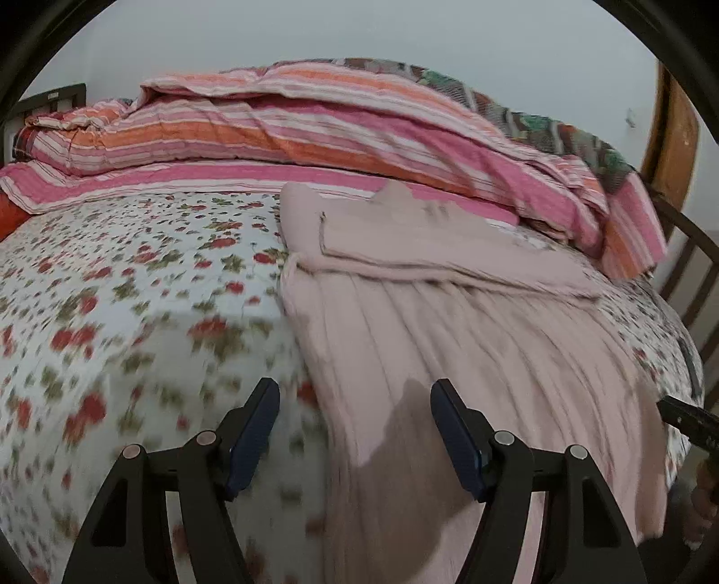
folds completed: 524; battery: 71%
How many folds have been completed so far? 524 folds
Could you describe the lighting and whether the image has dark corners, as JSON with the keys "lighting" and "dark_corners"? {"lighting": "soft and somewhat dim", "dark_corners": true}
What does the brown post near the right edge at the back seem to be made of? Wood, by the look of it
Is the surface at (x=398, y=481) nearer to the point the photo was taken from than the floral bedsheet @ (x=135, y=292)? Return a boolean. true
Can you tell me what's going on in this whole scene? A gripper with two dark fingers is held over a bed with a flowered sheet. A pale pink piece of clothing is spread out on the bed and hangs toward the camera, while striped pink and orange bedding is bunched up behind it against a plain pale wall.
